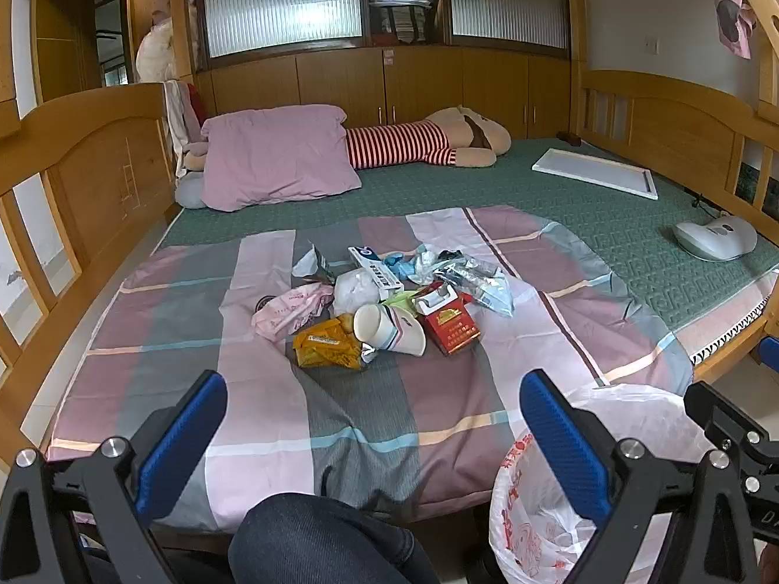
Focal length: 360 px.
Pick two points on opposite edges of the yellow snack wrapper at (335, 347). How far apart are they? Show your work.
Real span ≈ 8.5 cm
Opposite edges: (297, 361), (358, 339)
Span in the image = √((358 − 297)² + (361 − 339)²) = 65 px
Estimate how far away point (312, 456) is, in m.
0.358
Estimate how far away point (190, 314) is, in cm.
58.9
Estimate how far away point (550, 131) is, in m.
1.689
